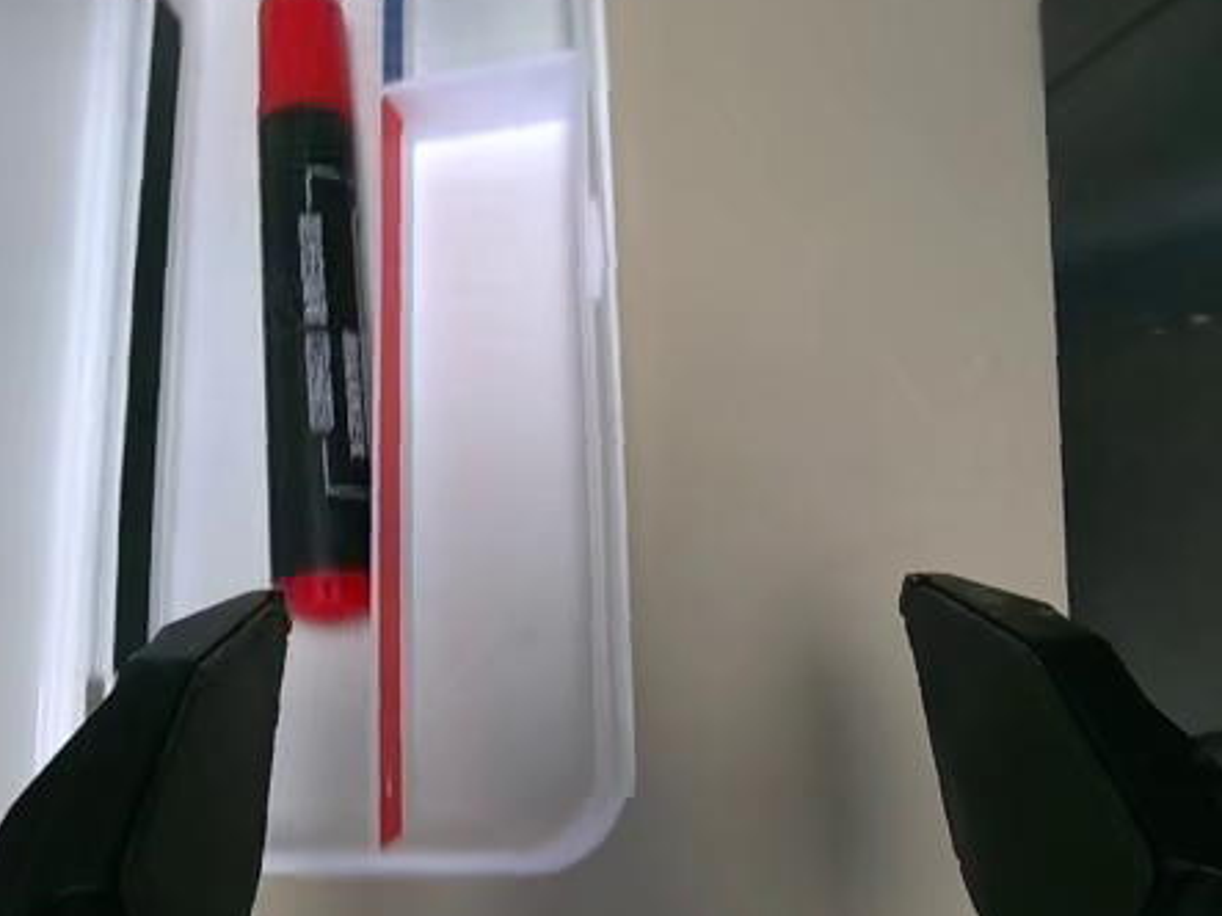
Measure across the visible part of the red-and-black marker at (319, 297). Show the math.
Real size ≈ 1.6 cm
Edge pixels: (266, 299), (357, 296)
Apparent size = sqrt((357 - 266)^2 + (299 - 296)^2) = 91 px
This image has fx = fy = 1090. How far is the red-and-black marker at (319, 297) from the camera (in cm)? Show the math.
Depth = focal length * real size / apparent size = 1090 * 1.6 / 91 = 19.2 cm
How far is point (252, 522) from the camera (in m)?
0.190
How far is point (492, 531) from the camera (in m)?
0.183
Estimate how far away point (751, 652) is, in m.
0.173
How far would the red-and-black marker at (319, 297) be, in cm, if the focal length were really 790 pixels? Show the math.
Depth = focal length * real size / apparent size = 790 * 1.6 / 91 = 13.9 cm
